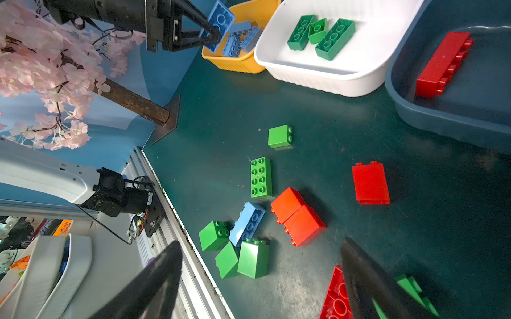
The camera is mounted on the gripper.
Would a block dropped immediately to the image-left of the light blue lego @ (251, 216) crowd the space between the light blue lego @ (251, 216) and the long red lego @ (444, 63)?
A: yes
B: no
Answer: B
Setting something down next to the long red lego @ (444, 63) but not between the light blue lego @ (251, 216) and the long red lego @ (444, 63), which side of the long red lego @ (444, 63) should it go, right or left?
A: right
B: left
Answer: A
